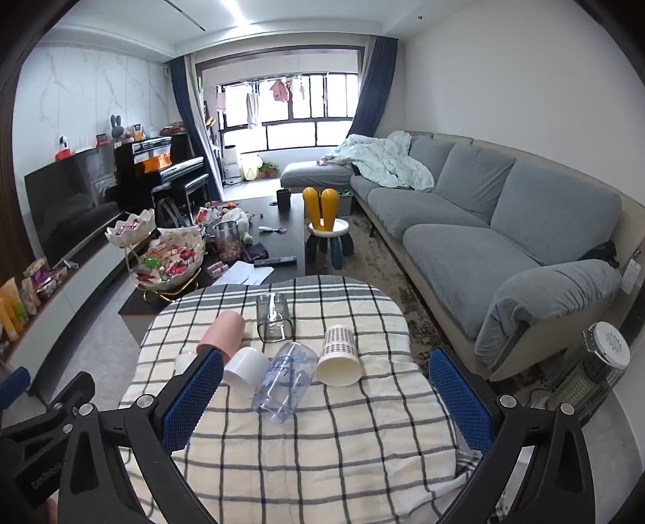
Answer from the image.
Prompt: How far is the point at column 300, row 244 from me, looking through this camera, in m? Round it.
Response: 1.01 metres

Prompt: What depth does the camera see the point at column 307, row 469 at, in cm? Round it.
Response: 27 centimetres

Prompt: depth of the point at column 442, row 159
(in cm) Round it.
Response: 176 centimetres

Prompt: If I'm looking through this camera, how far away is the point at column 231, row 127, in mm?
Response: 3714 millimetres

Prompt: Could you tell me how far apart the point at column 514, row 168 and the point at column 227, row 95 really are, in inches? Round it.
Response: 172 inches

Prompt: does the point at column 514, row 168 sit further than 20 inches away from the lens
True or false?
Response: true

